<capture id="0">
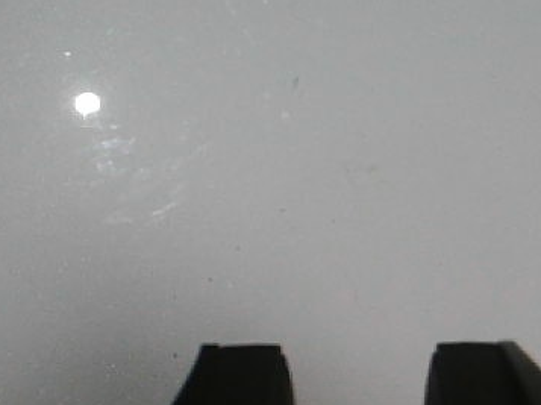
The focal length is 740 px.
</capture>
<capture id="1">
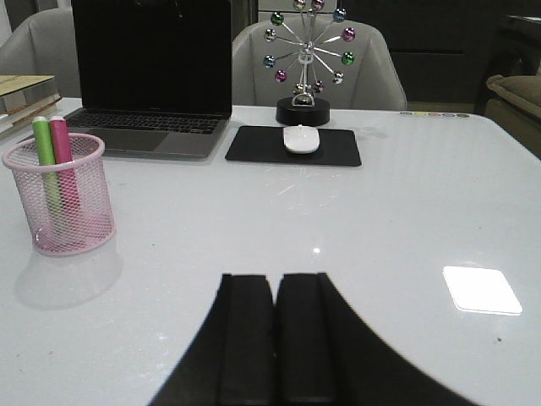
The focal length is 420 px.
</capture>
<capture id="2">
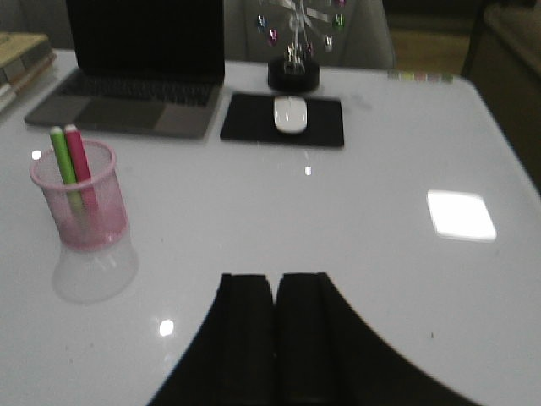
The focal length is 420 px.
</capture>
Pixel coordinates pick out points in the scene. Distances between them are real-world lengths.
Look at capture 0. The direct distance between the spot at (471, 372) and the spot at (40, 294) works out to 28.1 cm.
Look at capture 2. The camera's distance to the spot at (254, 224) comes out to 54.9 cm.
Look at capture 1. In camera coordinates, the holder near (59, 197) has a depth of 39.0 cm.
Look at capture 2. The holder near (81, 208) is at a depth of 45.8 cm.
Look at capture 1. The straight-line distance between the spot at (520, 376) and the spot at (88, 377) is 31.0 cm.
